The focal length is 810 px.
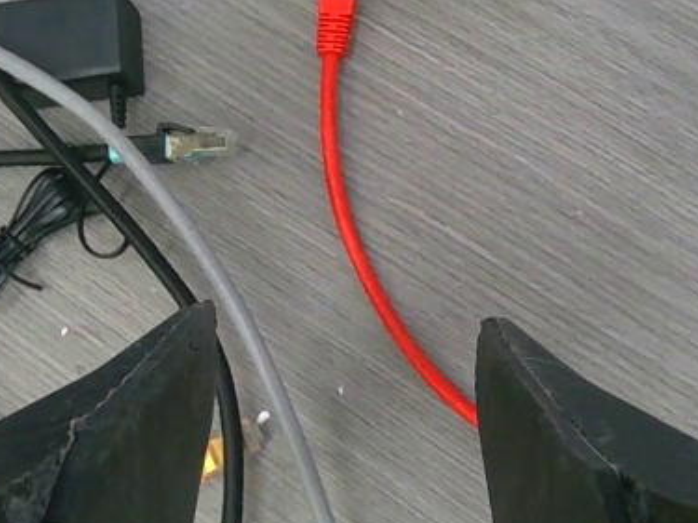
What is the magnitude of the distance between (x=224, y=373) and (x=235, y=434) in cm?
2.1

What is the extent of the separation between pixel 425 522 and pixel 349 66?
16.6 centimetres

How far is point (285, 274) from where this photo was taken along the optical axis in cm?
29.3

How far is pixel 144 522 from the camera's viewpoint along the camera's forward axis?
0.334ft

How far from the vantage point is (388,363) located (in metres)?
0.285

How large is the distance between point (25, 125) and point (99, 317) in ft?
0.267

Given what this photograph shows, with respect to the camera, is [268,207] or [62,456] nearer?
[62,456]

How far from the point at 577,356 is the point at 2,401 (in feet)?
0.682

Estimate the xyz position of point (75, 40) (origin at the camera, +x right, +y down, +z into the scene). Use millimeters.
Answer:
(-98, -79, 285)

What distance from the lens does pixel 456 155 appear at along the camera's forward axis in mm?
293

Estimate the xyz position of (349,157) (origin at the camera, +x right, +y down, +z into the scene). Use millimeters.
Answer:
(0, -39, 296)

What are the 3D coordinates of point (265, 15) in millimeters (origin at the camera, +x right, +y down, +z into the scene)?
(-32, -95, 307)

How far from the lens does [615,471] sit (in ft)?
0.248

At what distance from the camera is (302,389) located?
287 mm

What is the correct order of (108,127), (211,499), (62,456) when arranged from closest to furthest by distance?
(62,456), (108,127), (211,499)

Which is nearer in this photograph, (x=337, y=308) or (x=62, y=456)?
(x=62, y=456)

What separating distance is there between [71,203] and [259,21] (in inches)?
3.88

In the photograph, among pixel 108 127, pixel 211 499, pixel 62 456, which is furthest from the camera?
pixel 211 499

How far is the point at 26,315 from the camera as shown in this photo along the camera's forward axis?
0.983 ft

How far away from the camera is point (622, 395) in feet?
0.908

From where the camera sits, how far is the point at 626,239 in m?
0.283

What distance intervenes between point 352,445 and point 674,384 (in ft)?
0.370
